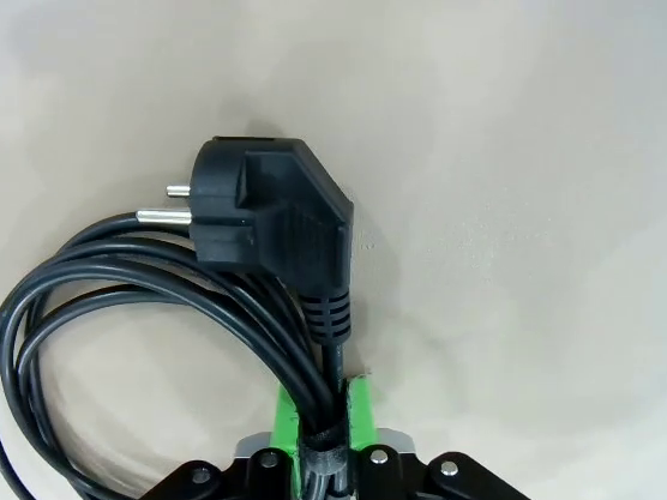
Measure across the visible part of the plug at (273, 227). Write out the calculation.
True size ≈ 3.3 cm
Edges: (243, 272), (319, 162)
Apparent size = sqrt((319 - 243)^2 + (272 - 162)^2) = 134 px
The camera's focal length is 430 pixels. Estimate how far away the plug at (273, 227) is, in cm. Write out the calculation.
Depth = focal length * true size / apparent size = 430 * 3.3 / 134 = 10.6 cm
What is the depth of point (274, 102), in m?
0.115
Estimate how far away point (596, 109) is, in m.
0.114
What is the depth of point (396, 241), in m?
0.132
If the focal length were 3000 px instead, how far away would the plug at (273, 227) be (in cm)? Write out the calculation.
Depth = focal length * true size / apparent size = 3000 * 3.3 / 134 = 73.9 cm
